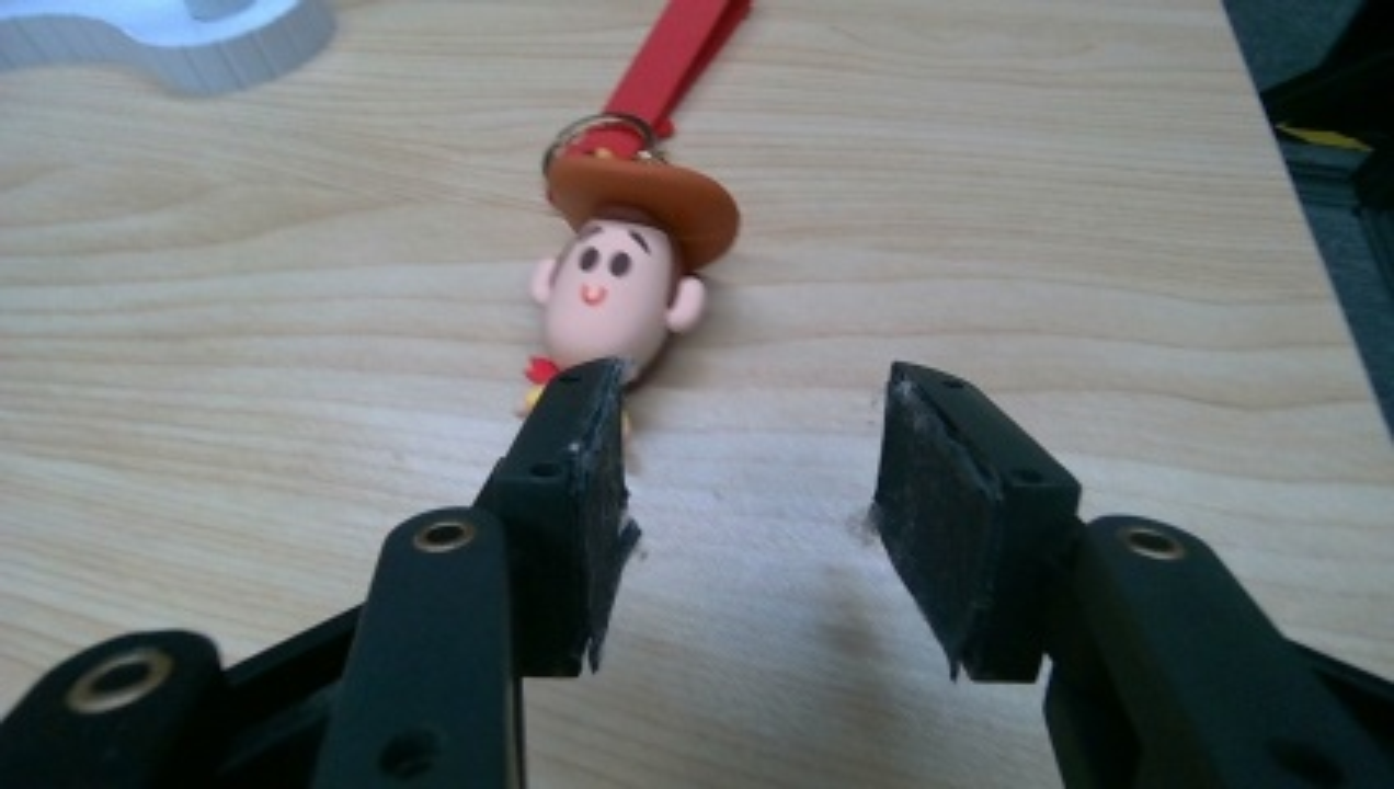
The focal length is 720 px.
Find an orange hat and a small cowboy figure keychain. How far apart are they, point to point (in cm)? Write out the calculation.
Orange hat: at (603, 189), depth: about 14.4 cm
Small cowboy figure keychain: at (652, 215), depth: about 14.5 cm
Difference in the image plane: about 1.1 cm
Depth difference = 14.5 - 14.4 = 0.1 cm
Distance = sqrt(difference in the image plane^2 + depth difference^2) = sqrt(1.1^2 + 0.1^2) = 1.1 cm
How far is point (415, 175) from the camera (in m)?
0.191
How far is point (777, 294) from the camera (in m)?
0.162
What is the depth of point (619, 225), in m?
0.142
